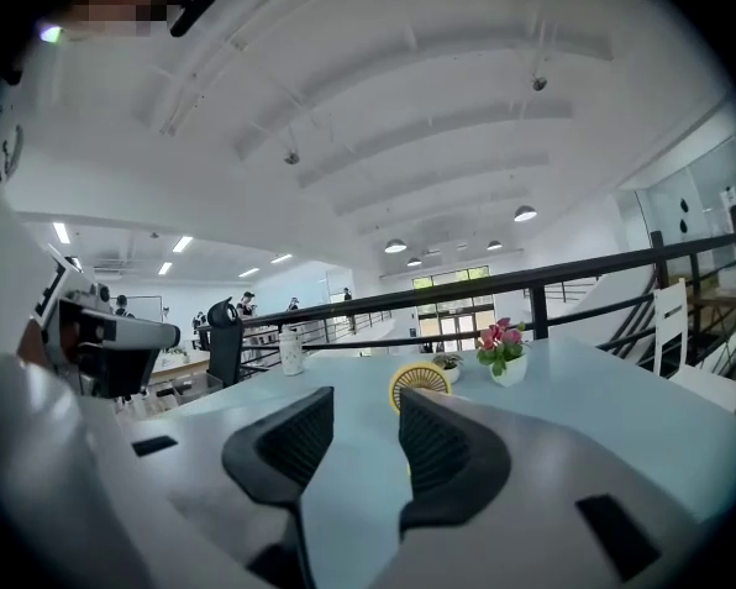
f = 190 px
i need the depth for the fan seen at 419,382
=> I'd estimate 20.8 centimetres.
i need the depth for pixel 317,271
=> I'd estimate 589.7 centimetres.
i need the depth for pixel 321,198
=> I'd estimate 400.2 centimetres.
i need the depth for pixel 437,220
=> I'd estimate 553.6 centimetres.
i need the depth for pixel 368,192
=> I'd estimate 413.7 centimetres.
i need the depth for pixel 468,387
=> I'd estimate 38.8 centimetres.
